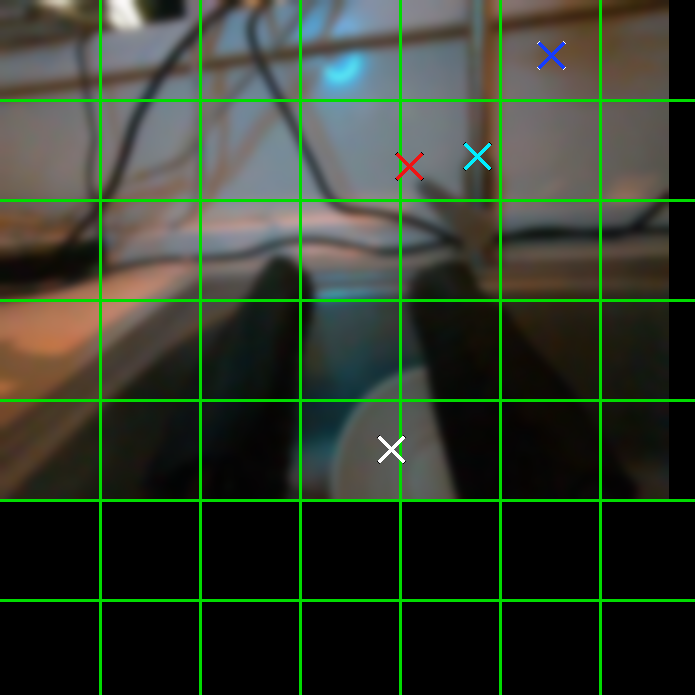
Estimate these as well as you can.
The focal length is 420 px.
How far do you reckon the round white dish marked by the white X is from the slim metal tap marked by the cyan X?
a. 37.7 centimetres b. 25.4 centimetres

b

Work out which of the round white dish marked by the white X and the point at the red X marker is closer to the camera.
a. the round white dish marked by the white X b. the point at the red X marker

a

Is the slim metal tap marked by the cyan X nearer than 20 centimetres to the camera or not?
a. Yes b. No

b

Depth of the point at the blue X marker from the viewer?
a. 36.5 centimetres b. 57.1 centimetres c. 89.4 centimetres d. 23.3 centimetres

a

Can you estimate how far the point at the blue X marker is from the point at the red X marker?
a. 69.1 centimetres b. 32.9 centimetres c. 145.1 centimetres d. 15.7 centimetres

d

